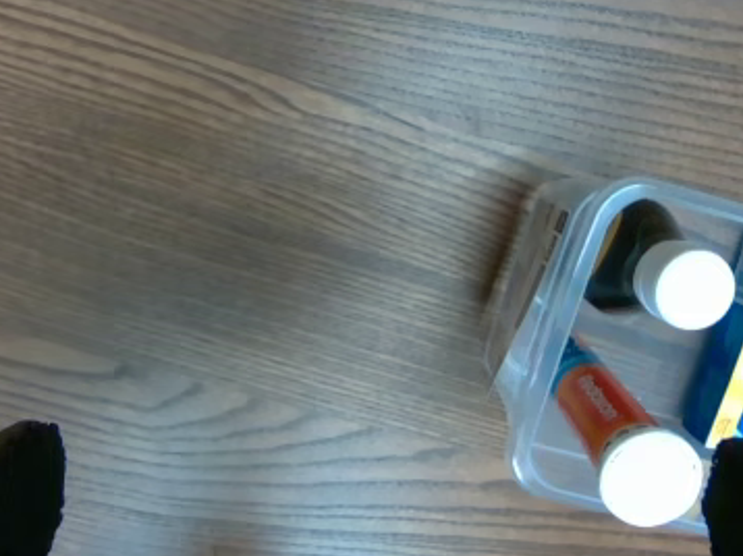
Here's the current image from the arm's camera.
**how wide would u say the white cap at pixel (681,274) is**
3.5 centimeters

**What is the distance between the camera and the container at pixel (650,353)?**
36.8 centimeters

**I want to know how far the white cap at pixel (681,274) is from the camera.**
23.7 centimeters

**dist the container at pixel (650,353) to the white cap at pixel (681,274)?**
14.7 centimeters

